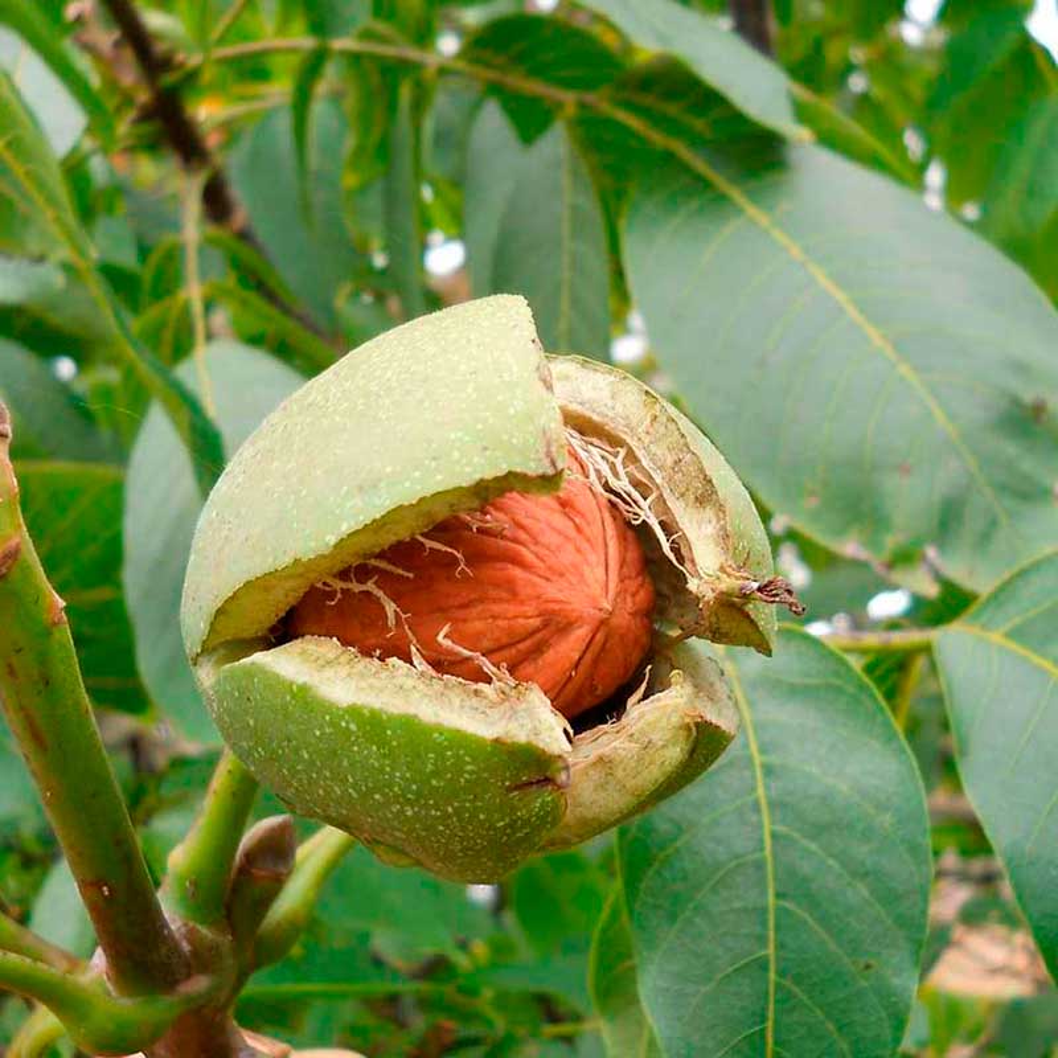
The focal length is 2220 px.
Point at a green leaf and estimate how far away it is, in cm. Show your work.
Pixel: (176, 520)
Endpoints: (156, 702), (224, 341)
Span in pixels = sqrt((224 - 156)^2 + (702 - 341)^2) = 367 px
Real span: about 5.0 cm
Distance = focal length * real span / span in pixels = 2220 * 5.0 / 367 = 30.2 cm
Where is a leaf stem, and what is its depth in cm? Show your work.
Pixel: (196, 281)
Endpoints: (188, 172), (209, 415)
Span in pixels = sqrt((209 - 188)^2 + (415 - 172)^2) = 244 px
Real span: about 3.8 cm
Distance = focal length * real span / span in pixels = 2220 * 3.8 / 244 = 34.6 cm
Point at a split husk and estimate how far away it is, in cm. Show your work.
Pixel: (409, 482)
Endpoints: (195, 664), (758, 521)
Span in pixels = sqrt((758 - 195)^2 + (664 - 521)^2) = 581 px
Real span: about 5.1 cm
Distance = focal length * real span / span in pixels = 2220 * 5.1 / 581 = 19.5 cm
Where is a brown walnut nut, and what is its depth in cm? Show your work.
Pixel: (504, 595)
Endpoints: (292, 611), (652, 587)
Span in pixels = sqrt((652 - 292)^2 + (611 - 587)^2) = 361 px
Real span: about 3.4 cm
Distance = focal length * real span / span in pixels = 2220 * 3.4 / 361 = 20.9 cm
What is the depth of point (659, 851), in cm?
23.7
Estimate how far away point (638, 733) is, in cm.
20.0
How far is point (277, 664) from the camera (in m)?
0.196
